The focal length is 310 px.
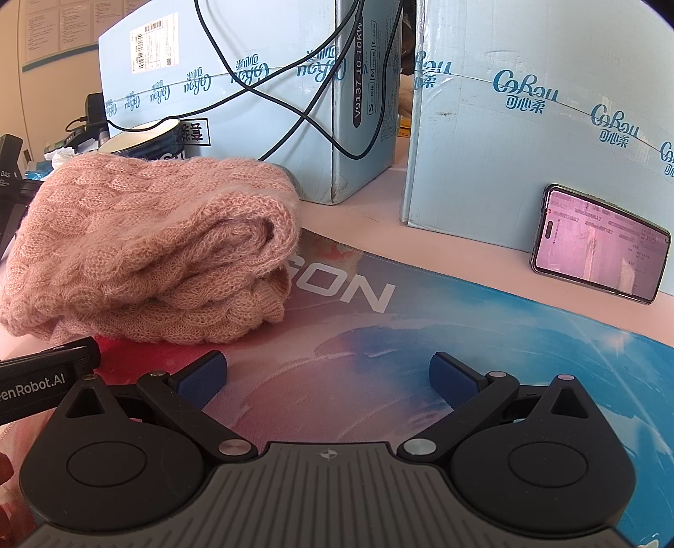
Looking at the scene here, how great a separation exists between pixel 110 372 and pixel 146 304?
0.05m

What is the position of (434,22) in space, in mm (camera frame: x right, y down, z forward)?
(79, -187, 160)

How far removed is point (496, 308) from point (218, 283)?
0.17 m

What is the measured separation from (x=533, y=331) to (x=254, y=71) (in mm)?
324

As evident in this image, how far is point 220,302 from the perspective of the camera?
0.15m

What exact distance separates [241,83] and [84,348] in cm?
24.7

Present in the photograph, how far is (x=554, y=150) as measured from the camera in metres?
0.18

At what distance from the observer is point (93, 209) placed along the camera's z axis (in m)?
0.15

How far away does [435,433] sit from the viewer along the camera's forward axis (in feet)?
0.20

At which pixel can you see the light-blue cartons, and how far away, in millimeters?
[527,139], 188 millimeters

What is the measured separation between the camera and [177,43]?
0.27m

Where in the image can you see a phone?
[598, 245]

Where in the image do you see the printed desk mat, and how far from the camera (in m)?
[485, 337], 0.168 m

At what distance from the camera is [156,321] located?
14.8 centimetres

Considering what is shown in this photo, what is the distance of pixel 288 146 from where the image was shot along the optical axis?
286mm

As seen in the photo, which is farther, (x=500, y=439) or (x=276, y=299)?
(x=276, y=299)

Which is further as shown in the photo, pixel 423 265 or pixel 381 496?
pixel 423 265

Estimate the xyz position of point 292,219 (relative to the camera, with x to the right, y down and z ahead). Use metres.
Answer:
(-0.015, -0.027, 0.136)

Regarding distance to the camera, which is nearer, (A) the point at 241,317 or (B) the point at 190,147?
(A) the point at 241,317

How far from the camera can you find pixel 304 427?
128 millimetres
